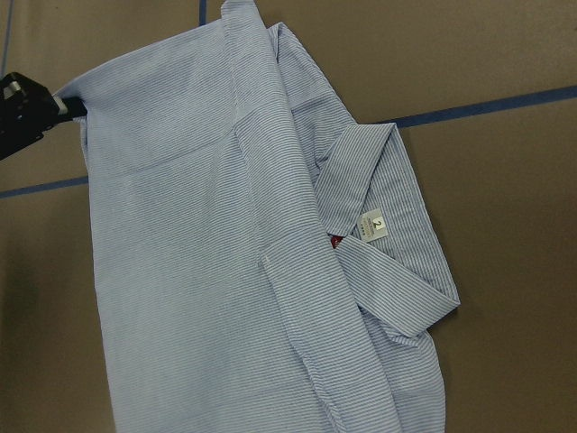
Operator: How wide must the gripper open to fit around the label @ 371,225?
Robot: about 2.3 cm
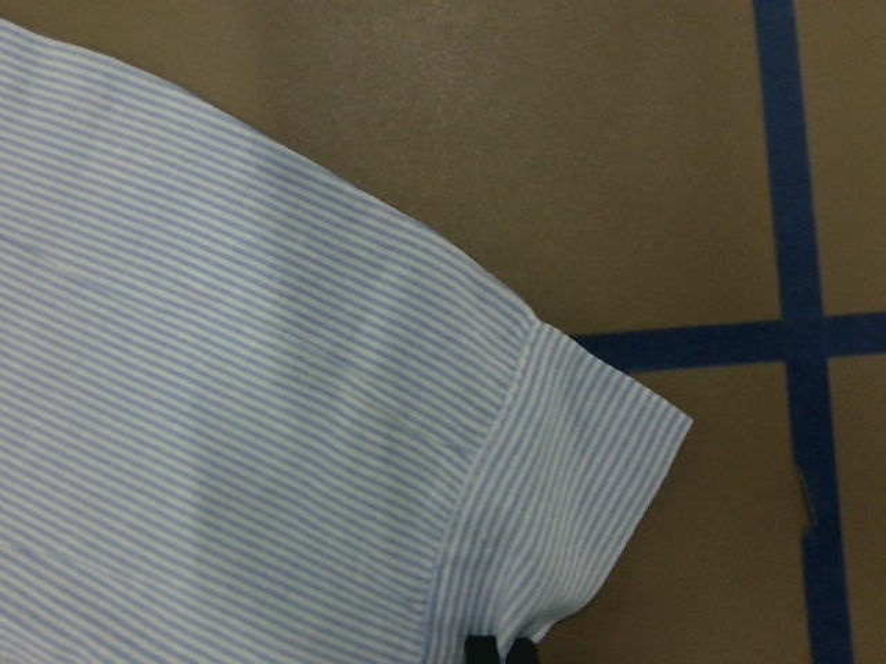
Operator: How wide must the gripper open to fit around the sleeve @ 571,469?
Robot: about 4.0 cm
